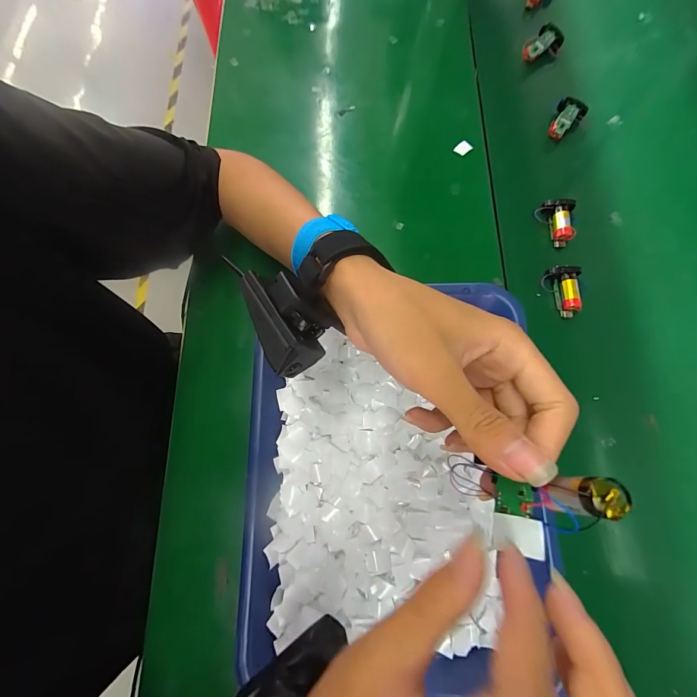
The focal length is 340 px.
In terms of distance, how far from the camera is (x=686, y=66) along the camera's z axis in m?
0.433

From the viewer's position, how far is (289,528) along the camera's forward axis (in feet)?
0.951

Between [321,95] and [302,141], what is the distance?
0.078 meters

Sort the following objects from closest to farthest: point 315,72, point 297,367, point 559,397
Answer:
1. point 559,397
2. point 297,367
3. point 315,72

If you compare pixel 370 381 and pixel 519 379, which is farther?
pixel 370 381

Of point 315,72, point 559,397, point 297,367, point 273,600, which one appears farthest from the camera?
point 315,72

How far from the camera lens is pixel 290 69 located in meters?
0.452

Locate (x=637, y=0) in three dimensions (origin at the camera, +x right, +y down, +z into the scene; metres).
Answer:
(0.390, -0.466, 0.462)

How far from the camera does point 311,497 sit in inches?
11.80

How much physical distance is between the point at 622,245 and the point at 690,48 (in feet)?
1.036

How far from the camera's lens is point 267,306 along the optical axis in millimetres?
207

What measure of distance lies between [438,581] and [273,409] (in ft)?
0.701

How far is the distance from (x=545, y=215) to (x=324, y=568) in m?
0.425

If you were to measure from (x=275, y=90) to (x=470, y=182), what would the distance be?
0.273 metres

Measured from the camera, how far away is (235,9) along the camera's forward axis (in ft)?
1.591

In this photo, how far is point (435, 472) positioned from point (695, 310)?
12.90 inches

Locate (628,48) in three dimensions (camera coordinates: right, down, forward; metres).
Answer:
(0.366, -0.391, 0.448)

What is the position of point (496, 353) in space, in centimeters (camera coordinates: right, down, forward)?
(7.3, 0.3, 16.9)

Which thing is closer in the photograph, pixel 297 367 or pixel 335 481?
pixel 297 367

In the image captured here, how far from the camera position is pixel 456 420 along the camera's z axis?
5.94 inches

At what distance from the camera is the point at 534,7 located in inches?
18.78

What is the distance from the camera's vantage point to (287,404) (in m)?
0.320
